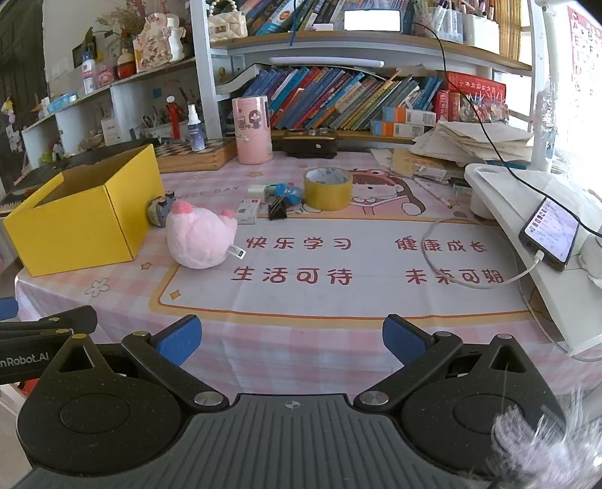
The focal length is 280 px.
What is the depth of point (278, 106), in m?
0.73
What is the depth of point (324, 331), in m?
0.25
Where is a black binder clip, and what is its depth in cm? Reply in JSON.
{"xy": [277, 211], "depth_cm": 40.9}
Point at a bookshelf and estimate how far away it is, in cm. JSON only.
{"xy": [358, 94], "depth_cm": 68.1}
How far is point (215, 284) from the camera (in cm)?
30.7
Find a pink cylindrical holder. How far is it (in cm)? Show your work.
Position in the image: (251, 130)
Edge pixels: (234, 132), (270, 128)
Span in pixels = sqrt((270 - 234)^2 + (132 - 128)^2) = 36 px
Physical span ≈ 8.2 cm
Depth = focal length * physical span / span in pixels = 280 * 8.2 / 36 = 63.8 cm
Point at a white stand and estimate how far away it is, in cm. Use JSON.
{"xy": [529, 268], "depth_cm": 21.7}
